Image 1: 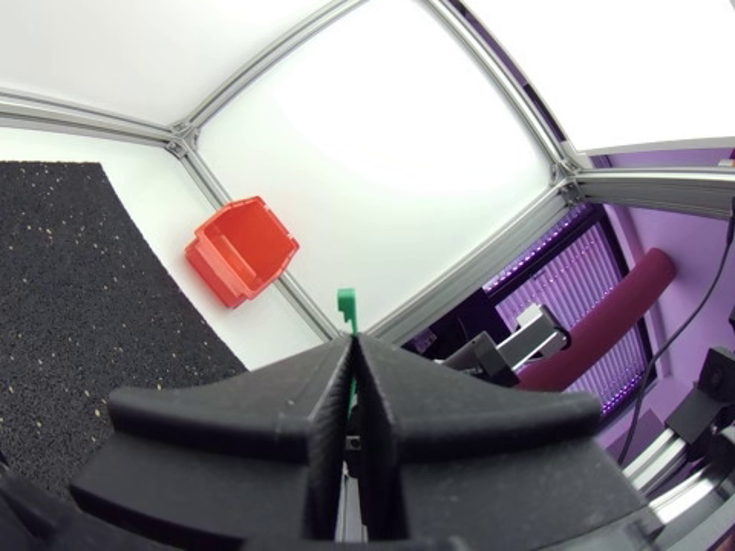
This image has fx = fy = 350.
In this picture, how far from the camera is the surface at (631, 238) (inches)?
91.2 inches
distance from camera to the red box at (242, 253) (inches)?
28.4 inches
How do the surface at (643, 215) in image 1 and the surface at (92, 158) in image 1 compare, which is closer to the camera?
The surface at (92, 158) in image 1
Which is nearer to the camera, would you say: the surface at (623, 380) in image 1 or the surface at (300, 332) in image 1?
The surface at (300, 332) in image 1
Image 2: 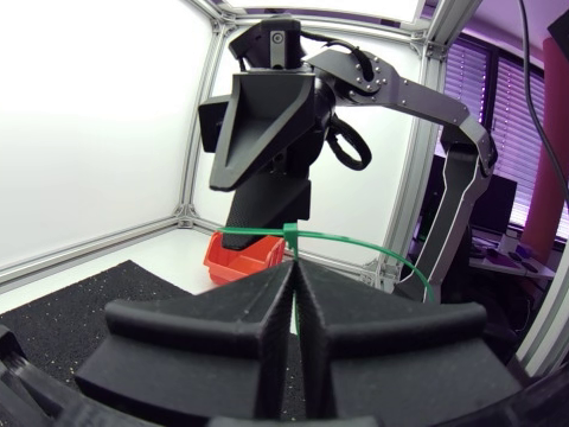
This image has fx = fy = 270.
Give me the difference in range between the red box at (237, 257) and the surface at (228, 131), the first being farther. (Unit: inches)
25.7 inches
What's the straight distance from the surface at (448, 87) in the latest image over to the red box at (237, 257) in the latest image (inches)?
98.1 inches
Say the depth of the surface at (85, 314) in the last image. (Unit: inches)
14.1 inches
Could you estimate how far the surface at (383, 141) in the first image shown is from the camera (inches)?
30.7 inches
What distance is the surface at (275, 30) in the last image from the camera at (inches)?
5.1 inches
